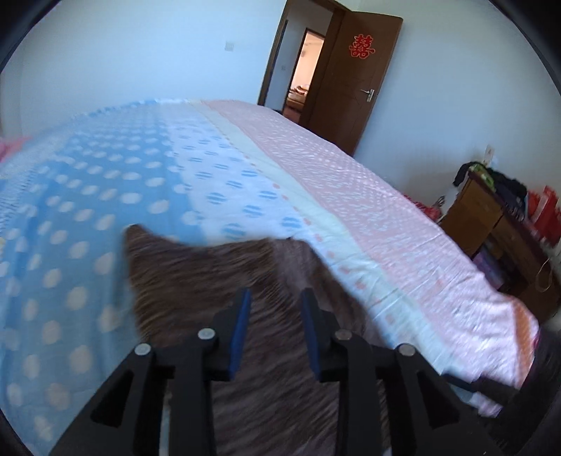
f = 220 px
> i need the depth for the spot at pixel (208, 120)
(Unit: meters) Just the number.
0.643
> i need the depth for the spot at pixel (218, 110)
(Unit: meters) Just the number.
0.775
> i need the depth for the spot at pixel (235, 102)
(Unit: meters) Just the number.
0.992
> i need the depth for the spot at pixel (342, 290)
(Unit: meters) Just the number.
0.240
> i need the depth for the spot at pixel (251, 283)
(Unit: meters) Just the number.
0.219
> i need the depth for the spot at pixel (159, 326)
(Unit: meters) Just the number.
0.160
